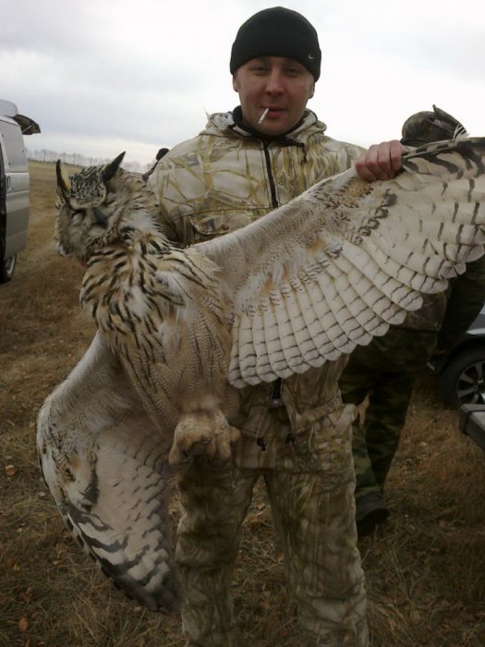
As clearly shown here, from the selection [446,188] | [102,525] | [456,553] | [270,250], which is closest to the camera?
[446,188]

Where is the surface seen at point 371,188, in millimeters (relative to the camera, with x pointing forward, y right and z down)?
(1915, 463, -484)

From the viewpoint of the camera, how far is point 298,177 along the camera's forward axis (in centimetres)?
243

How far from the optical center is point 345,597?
8.04ft

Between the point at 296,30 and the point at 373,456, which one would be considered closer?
the point at 296,30

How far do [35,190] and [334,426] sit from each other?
103 ft

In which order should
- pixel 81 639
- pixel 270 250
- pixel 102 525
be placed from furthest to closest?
pixel 81 639 > pixel 102 525 > pixel 270 250

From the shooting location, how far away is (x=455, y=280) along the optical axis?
400 cm

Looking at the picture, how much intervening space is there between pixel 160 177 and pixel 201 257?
53 cm

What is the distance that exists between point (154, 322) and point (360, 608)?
165 centimetres

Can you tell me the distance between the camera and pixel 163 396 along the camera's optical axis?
7.14 ft

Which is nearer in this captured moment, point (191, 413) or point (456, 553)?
point (191, 413)

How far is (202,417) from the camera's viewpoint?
2176mm

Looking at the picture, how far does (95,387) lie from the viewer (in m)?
2.45

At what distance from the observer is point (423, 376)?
6.81 m

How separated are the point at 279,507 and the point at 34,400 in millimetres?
4850

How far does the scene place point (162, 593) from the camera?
246 centimetres

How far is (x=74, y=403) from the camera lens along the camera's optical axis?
2.49m

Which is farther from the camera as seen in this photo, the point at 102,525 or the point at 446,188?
the point at 102,525

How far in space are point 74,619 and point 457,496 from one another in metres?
3.18

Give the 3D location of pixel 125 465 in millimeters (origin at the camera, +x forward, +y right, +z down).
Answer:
(2656, -582, 704)

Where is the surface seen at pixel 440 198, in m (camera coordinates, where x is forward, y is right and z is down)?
(1.81, 0.67, -0.42)

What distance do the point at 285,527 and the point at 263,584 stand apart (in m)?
1.64
